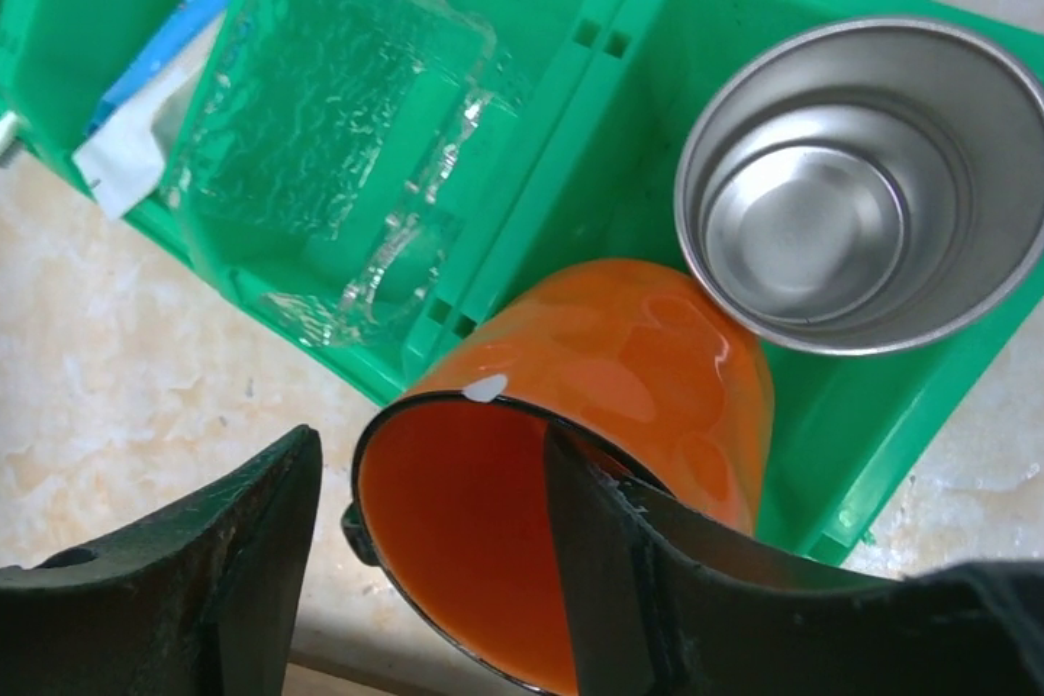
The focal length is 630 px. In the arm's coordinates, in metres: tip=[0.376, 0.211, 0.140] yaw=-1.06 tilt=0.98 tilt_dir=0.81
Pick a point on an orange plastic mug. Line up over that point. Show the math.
Orange plastic mug: pixel (612, 355)
Spot straight below the gripper: (463, 432)
Error right in the image ≈ 0.042 m
Error up in the image ≈ 0.019 m
Image right, in the arm's axes = (cos(yaw), sin(yaw)) = (cos(-1.06), sin(-1.06)) = (0.489, -0.872)
Image up, in the arm's axes = (-sin(yaw), cos(yaw)) = (0.872, 0.489)
Move = error right × image right + error up × image up = 0.042 × (0.489, -0.872) + 0.019 × (0.872, 0.489) = (0.037, -0.027) m
Target = tip + move = (0.376, 0.211) + (0.037, -0.027) = (0.413, 0.184) m
Distance to move = √(0.037² + (-0.027)²) = 0.046 m
Lined up before moving (within 0.02 m)? 0.046 ≥ 0.02, so no
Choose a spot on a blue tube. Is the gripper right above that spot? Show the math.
Blue tube: pixel (164, 50)
Spot straight below the gripper: (463, 432)
Error right in the image ≈ -0.171 m
Error up in the image ≈ 0.166 m
Image right, in the arm's axes = (cos(yaw), sin(yaw)) = (cos(-1.06), sin(-1.06)) = (0.489, -0.872)
Image up, in the arm's axes = (-sin(yaw), cos(yaw)) = (0.872, 0.489)
Move = error right × image right + error up × image up = -0.171 × (0.489, -0.872) + 0.166 × (0.872, 0.489) = (0.061, 0.230) m
Target = tip + move = (0.376, 0.211) + (0.061, 0.230) = (0.437, 0.441) m
Distance to move = √(0.061² + 0.230²) = 0.238 m
Lined up (within 0.02 m)? 0.238 ≥ 0.02, so no
